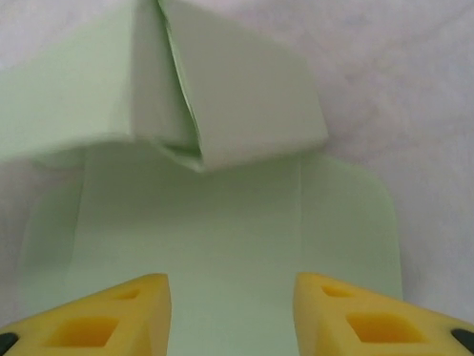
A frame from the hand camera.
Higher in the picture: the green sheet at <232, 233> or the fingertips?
In the picture, the green sheet at <232, 233> appears higher than the fingertips.

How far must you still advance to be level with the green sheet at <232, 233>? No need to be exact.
Looking down the gripper's axis, the fingertips are behind the green sheet at <232, 233> by 8 centimetres.

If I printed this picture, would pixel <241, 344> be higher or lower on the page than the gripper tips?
Pixel <241, 344> is lower in the picture.

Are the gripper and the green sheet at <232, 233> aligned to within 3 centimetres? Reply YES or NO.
NO

